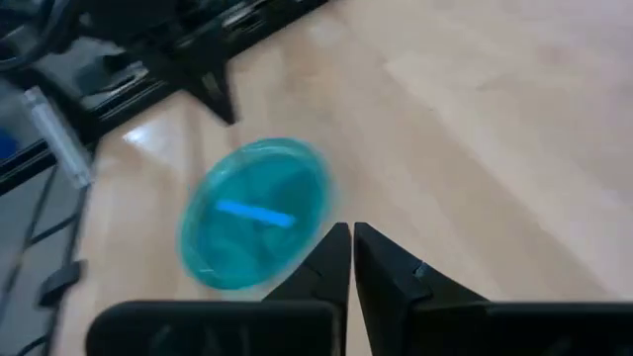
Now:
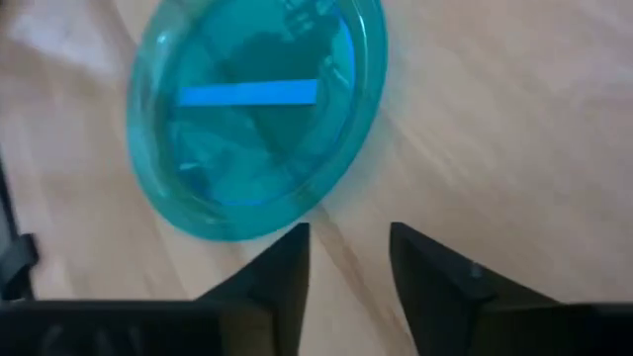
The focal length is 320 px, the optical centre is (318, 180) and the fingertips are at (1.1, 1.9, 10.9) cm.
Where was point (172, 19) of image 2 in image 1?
[232, 164]
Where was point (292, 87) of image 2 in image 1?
[281, 213]
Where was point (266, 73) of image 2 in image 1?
[271, 203]
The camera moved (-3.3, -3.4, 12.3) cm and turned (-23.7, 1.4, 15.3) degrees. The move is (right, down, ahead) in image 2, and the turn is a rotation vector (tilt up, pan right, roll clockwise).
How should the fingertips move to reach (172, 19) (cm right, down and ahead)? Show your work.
Same point in image 1: (232, 164)
Lens distortion: small, but there's too little parallax to triangulate reliably
Estimated depth ≈ 20.2 cm
Right of the camera ≈ -9.3 cm
Down from the camera ≈ -10.3 cm
Offset = (right, down, depth) - fingertips = (-9.3, -10.3, 20.2) - (1.1, 1.9, 10.9) = (-10.4, -12.2, 9.3) cm
Between the fingers? no
